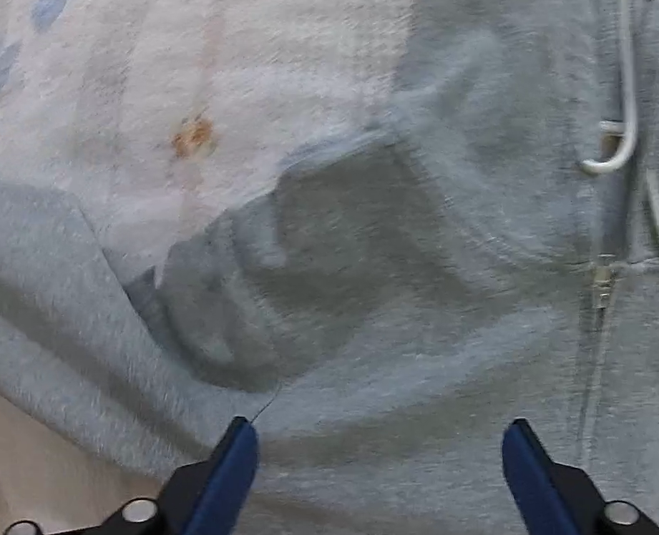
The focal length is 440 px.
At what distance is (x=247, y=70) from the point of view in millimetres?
269

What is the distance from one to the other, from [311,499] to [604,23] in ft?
1.200

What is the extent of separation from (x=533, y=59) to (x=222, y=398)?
28.3cm

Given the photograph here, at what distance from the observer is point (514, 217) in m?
0.227

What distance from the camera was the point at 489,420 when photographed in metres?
0.232

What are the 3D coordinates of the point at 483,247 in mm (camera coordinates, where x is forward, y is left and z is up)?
(230, -82, 12)

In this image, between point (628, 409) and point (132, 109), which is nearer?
point (628, 409)

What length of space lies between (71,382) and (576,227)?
30.7 cm

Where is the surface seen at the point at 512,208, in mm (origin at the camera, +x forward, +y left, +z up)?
(227, -99, 34)

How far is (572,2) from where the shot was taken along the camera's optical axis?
0.717 feet

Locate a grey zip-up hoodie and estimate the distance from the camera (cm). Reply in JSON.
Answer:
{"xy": [448, 292], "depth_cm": 23.5}

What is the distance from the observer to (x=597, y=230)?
0.710 ft

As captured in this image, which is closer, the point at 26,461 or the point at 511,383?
the point at 511,383

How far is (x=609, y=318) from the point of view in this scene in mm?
215

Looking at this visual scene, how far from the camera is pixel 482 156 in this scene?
23.1 centimetres

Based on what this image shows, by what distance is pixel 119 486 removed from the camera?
0.299 m

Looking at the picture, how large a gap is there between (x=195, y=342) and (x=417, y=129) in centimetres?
18.6
